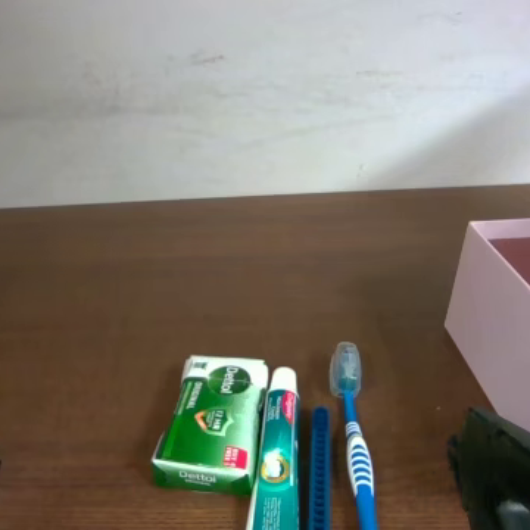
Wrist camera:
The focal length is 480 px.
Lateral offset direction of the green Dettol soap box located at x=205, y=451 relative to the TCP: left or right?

From what I can see, left.

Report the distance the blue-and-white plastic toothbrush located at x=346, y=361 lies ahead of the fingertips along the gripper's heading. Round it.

About 19 cm.

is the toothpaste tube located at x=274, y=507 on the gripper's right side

Yes

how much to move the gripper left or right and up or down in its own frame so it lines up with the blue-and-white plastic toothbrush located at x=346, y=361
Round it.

You'd move 8 cm to the right and 13 cm down.

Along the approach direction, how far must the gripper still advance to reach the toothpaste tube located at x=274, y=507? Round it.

Something like 10 cm.

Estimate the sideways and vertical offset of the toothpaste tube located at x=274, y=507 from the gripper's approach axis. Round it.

To line the gripper up with the toothpaste tube located at x=274, y=507 in its own frame, it should move 3 cm to the right and 15 cm down.

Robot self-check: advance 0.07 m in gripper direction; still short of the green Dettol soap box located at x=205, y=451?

Yes

